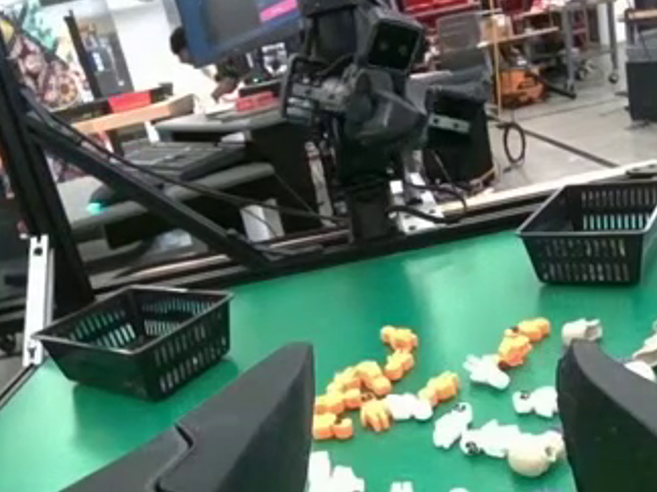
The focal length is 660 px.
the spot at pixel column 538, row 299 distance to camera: 49.2cm
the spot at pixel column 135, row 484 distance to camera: 6.3cm
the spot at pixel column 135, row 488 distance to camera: 6.2cm
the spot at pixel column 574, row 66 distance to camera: 432.4cm
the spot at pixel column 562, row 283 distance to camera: 51.6cm
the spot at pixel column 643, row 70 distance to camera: 371.8cm
